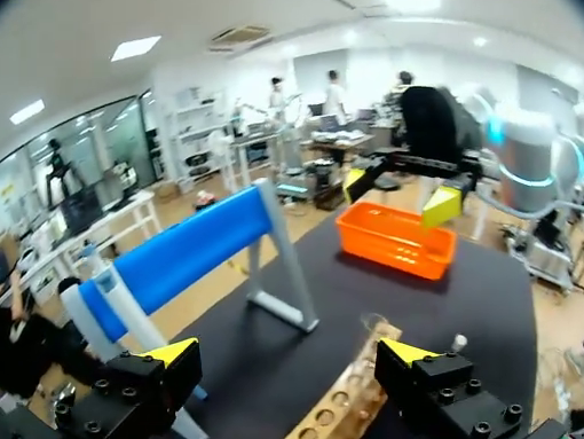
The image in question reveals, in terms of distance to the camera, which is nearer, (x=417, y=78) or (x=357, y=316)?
(x=357, y=316)

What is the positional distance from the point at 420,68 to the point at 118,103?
6.386 m

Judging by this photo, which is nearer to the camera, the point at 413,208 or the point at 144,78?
the point at 413,208

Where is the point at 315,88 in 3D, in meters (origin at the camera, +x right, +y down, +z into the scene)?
(0.590, -3.291, 5.443)

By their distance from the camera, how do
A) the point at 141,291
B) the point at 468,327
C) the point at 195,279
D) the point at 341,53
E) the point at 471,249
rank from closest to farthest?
the point at 141,291 → the point at 195,279 → the point at 468,327 → the point at 471,249 → the point at 341,53

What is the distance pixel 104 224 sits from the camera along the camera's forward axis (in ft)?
4.049

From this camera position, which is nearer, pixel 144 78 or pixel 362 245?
pixel 362 245

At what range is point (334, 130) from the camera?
2492 mm

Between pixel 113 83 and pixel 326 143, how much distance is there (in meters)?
4.601

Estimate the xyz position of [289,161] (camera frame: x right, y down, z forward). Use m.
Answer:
(-0.033, -0.744, 3.030)

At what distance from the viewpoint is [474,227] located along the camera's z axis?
207.3cm

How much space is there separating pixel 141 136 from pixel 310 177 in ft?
14.640

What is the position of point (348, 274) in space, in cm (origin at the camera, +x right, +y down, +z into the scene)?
(13.3, 12.6, 54.6)

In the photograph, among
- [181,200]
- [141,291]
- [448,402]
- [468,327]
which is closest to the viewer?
[448,402]

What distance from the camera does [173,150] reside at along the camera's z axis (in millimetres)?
4213

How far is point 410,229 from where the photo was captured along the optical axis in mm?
613

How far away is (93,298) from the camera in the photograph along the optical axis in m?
0.171

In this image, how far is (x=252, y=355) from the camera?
37.4 cm

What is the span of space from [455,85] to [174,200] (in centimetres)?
557.6

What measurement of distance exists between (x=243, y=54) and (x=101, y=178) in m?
3.985

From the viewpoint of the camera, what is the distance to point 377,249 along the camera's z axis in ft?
1.811

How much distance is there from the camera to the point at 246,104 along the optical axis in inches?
101.28

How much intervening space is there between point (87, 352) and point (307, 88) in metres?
6.427
